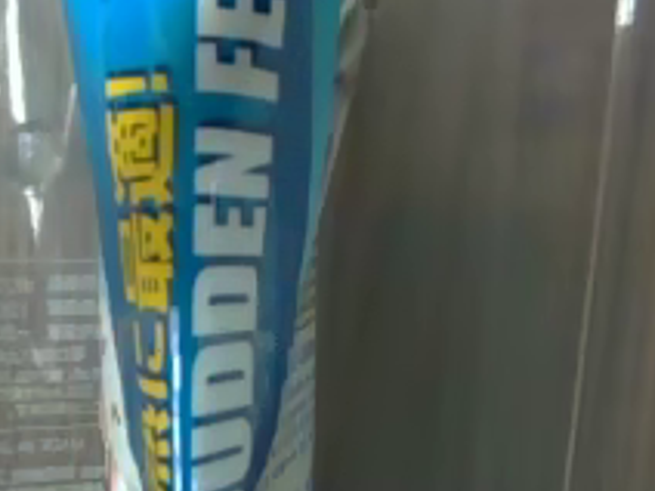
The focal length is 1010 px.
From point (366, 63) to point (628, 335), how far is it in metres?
0.083

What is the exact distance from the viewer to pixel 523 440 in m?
0.211

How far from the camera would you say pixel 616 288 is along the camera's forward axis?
215mm

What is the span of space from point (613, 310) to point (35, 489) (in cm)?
12.2

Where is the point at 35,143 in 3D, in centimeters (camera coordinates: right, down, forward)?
(-4.8, -1.7, 16.1)

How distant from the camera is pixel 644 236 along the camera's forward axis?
0.216 metres

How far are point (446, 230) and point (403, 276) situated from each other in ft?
0.041

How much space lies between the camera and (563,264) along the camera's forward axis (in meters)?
0.208

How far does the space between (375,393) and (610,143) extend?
69 millimetres

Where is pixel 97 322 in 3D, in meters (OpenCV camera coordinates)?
(-0.040, 0.013, 0.170)

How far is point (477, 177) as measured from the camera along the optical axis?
0.647ft

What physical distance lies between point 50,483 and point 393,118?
0.296 feet

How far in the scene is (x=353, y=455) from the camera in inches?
7.68

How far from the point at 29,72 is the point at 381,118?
0.212 feet

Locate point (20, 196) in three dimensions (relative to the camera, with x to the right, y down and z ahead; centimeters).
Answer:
(-5.1, -0.8, 16.1)

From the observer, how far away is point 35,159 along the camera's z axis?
16.2 cm

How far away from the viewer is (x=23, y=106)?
0.159 m

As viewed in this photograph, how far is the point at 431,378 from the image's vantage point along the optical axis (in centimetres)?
20.0
